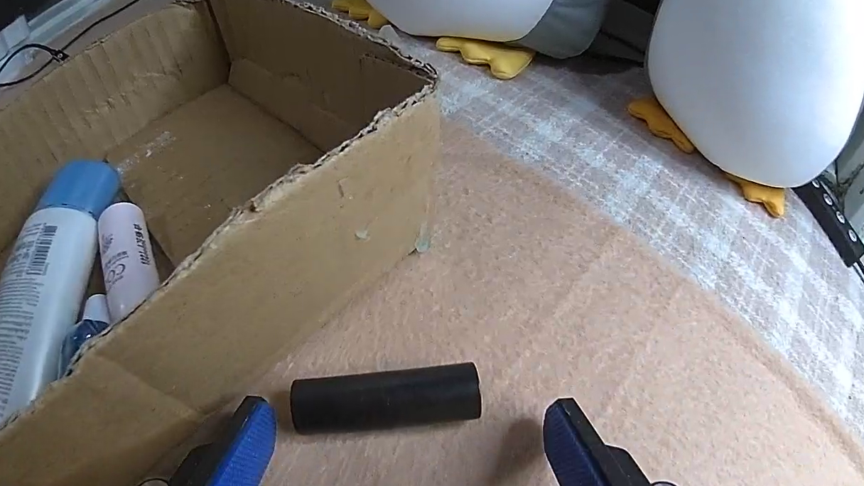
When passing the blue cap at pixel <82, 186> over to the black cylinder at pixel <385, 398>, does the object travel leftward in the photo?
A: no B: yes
A
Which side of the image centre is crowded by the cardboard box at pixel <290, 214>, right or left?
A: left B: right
A
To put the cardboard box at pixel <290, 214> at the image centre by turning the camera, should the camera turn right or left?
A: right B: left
B
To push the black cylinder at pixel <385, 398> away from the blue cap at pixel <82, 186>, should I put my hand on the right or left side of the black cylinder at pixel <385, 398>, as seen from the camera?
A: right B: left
B
